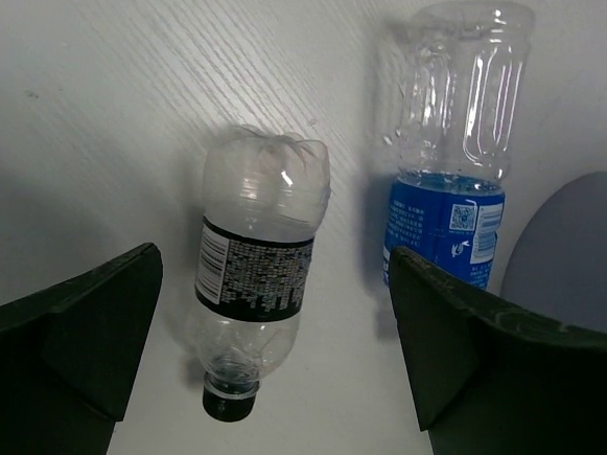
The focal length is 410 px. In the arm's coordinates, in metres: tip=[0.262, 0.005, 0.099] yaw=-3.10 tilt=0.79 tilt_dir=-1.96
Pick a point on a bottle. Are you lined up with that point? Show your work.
Bottle: pixel (266, 185)
Spot straight below the gripper: (243, 231)
Gap right in the picture ≈ 0.014 m
Gap up in the picture ≈ 0.018 m
Picture right, in the arm's axes = (cos(yaw), sin(yaw)) = (cos(-3.10), sin(-3.10)) = (-0.999, -0.042)
Picture up, in the arm's axes = (-sin(yaw), cos(yaw)) = (0.042, -0.999)
Move = gap right × picture right + gap up × picture up = 0.014 × (-0.999, -0.042) + 0.018 × (0.042, -0.999) = (-0.013, -0.019) m
New position = tip + move = (0.262, 0.005) + (-0.013, -0.019) = (0.249, -0.014) m
Distance to move = √((-0.013)² + (-0.019)²) = 0.023 m
Lined up (within 0.02 m)? 0.023 ≥ 0.02, so no
